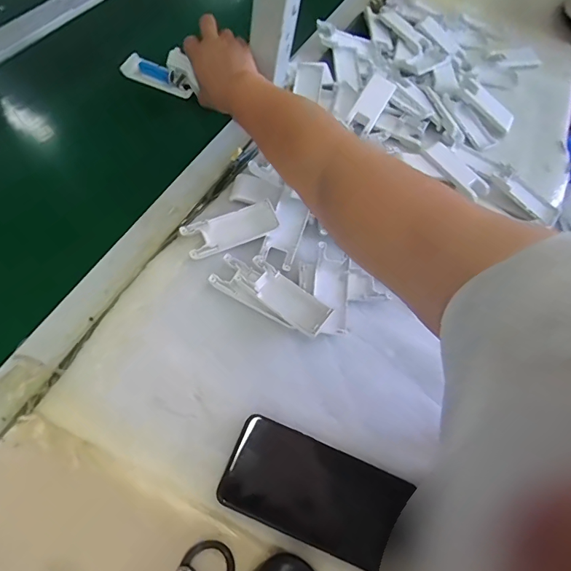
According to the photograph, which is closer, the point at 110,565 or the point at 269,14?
the point at 110,565

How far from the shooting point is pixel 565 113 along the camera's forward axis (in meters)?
0.733

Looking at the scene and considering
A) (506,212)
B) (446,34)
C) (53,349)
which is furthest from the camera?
(446,34)

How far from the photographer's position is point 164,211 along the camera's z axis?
0.463m

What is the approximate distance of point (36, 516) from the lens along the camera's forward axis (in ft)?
1.016

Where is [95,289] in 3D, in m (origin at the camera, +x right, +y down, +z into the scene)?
(-0.190, 0.004, 0.402)

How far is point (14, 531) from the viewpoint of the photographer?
30.2cm

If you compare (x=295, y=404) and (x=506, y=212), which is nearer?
(x=295, y=404)

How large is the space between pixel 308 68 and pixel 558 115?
46.5cm

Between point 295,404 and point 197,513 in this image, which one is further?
point 295,404

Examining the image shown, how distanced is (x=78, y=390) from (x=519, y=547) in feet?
1.132

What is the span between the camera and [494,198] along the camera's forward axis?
0.550 metres

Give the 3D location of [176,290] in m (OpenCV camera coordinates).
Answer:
(-0.111, 0.006, 0.409)

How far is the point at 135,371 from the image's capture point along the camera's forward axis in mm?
368

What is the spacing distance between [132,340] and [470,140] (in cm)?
54.3

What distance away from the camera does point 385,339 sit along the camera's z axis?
432 millimetres

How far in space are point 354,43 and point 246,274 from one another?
440 millimetres

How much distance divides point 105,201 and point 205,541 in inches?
17.23

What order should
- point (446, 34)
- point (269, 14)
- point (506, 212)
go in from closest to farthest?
point (269, 14)
point (506, 212)
point (446, 34)

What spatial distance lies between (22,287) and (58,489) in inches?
12.60

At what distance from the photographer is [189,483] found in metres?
0.338

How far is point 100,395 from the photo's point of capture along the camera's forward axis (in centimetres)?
35.2

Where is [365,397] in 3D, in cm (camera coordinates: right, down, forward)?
(7.9, 11.1, 40.0)
